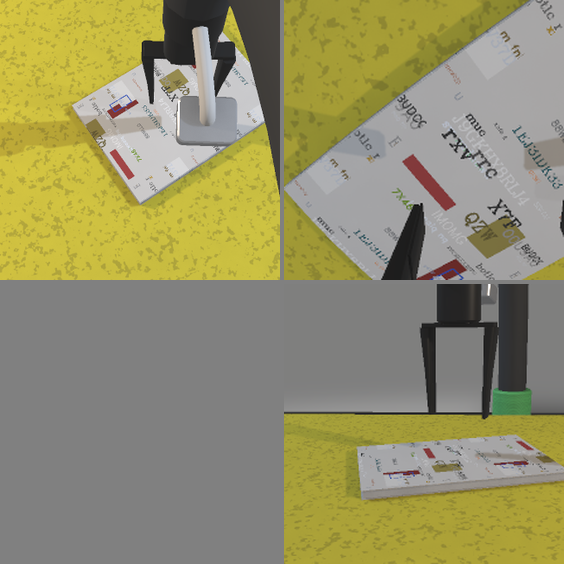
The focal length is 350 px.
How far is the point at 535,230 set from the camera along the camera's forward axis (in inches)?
8.96

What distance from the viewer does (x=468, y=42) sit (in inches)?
7.79

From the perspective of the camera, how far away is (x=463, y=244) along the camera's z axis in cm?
23.9

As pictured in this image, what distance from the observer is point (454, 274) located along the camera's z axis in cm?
25.1

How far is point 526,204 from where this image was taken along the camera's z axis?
0.725 ft

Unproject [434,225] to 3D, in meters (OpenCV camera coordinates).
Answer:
(0.007, 0.059, 0.236)

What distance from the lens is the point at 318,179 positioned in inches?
9.27

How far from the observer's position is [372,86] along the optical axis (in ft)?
0.710

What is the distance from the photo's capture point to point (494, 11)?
0.189 m

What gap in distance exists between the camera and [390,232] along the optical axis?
24.3 cm

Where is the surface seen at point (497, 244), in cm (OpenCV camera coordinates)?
(5.1, 7.5, 23.6)
